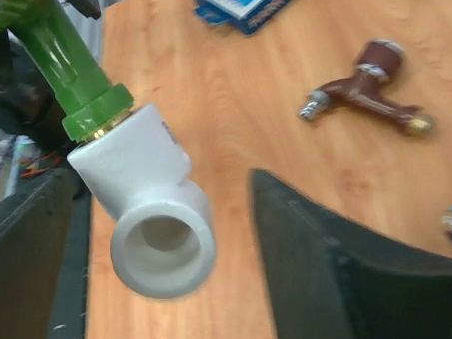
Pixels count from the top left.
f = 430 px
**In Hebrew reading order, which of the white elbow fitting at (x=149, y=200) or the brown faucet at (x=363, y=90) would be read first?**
the brown faucet

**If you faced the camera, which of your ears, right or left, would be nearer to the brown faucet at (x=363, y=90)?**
left

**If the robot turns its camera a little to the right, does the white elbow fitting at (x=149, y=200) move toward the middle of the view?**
no

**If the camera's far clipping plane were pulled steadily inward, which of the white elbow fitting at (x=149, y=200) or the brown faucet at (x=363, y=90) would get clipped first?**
the brown faucet

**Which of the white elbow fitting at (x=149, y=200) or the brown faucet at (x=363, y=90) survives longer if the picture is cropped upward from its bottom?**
the brown faucet

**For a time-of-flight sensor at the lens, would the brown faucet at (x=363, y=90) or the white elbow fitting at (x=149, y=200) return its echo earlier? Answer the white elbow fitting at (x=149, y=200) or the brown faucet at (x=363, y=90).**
the white elbow fitting

